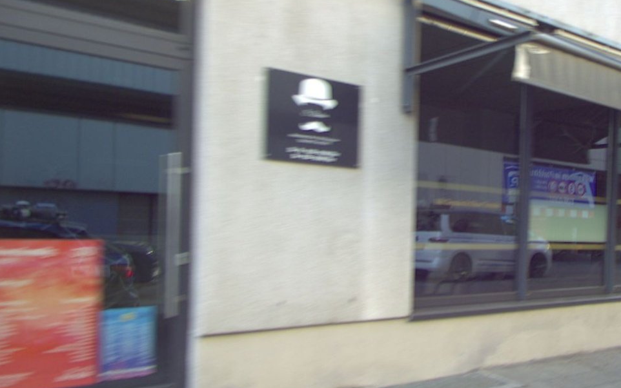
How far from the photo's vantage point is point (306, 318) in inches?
181

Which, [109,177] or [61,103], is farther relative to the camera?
[61,103]

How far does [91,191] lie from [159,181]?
1.31 ft

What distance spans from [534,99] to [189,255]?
3.81m

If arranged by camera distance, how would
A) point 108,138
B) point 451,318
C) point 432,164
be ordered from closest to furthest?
point 108,138
point 451,318
point 432,164

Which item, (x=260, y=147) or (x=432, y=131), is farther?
(x=432, y=131)

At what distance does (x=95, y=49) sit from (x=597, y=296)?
17.2 ft

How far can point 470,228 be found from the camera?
30.1 feet

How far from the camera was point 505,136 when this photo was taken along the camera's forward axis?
1066 cm

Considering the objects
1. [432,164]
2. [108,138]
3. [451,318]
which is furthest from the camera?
[432,164]

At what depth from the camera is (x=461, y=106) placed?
10.6 meters

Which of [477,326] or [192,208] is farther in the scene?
[477,326]

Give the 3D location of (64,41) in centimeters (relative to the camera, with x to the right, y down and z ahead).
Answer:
(-138, -83, 396)

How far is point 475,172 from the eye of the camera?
34.3 ft

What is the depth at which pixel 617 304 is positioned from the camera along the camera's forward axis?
664cm

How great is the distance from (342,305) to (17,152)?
1207 centimetres

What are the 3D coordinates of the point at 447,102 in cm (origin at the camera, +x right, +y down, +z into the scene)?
(224, -144, 1034)

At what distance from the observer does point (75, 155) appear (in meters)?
4.01

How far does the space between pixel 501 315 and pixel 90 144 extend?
3.71 m

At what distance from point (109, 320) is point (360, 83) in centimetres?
233

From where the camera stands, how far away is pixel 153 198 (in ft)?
13.7

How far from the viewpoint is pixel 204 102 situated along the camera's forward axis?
4287 mm

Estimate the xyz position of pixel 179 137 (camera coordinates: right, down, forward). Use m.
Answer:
(-0.81, -0.34, 4.24)
